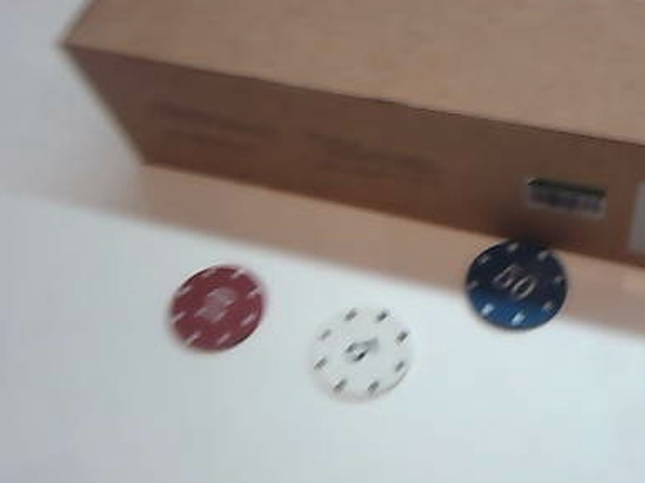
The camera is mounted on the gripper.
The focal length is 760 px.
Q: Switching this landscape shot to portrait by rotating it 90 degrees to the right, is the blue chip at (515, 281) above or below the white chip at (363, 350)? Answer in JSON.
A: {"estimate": "below"}
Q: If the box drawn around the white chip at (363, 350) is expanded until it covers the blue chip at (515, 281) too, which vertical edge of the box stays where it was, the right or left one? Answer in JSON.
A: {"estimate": "left"}
